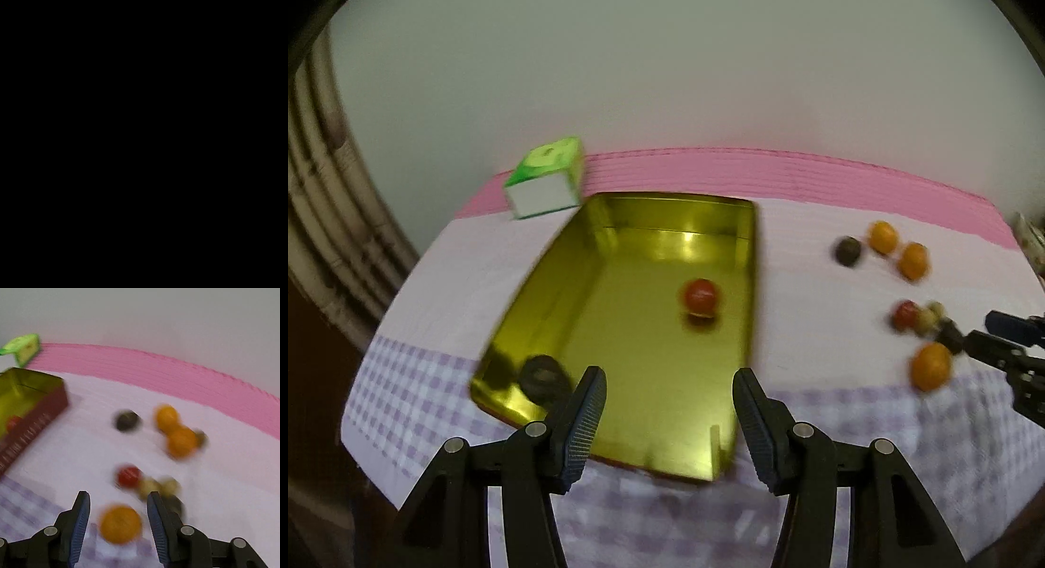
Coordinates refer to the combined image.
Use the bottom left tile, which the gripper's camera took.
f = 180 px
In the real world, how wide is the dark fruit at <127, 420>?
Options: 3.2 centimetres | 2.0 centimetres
3.2 centimetres
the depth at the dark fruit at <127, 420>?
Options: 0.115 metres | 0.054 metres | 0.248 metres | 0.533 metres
0.248 metres
